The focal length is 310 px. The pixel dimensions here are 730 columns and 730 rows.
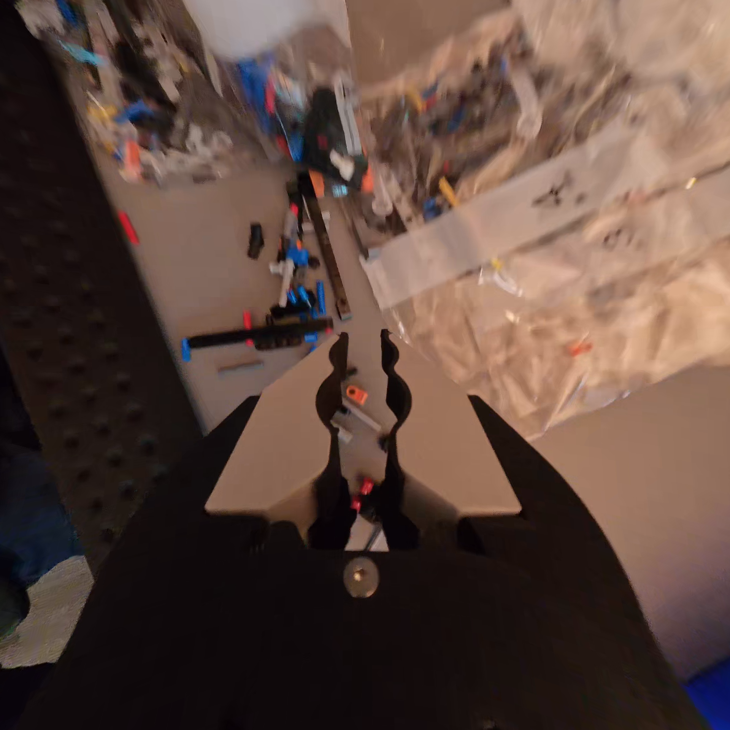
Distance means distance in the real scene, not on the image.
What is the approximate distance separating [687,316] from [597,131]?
12.5cm

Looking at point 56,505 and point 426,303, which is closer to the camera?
point 426,303

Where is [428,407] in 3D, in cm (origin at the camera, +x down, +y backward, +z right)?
(1.2, -9.0, 1.9)

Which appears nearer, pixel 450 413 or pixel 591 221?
pixel 450 413

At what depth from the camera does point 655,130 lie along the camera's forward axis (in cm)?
20.8

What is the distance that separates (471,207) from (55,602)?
4.899 feet

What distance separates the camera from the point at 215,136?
221mm

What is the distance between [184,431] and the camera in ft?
0.665

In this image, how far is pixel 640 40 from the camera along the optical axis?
0.699 feet

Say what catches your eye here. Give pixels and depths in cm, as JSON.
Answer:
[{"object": "counter", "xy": [189, 245], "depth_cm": 22.2}, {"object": "long black beam", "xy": [256, 335], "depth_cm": 20.8}]

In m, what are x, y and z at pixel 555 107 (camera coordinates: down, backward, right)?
(-0.155, -0.185, 0.115)

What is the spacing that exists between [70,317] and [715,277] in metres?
0.406

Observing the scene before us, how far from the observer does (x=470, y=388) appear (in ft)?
0.713

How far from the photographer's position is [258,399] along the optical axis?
92 millimetres

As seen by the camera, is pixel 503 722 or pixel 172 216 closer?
pixel 503 722

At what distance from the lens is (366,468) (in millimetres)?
217

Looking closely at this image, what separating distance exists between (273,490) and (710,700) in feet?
1.084

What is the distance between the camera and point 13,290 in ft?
0.658
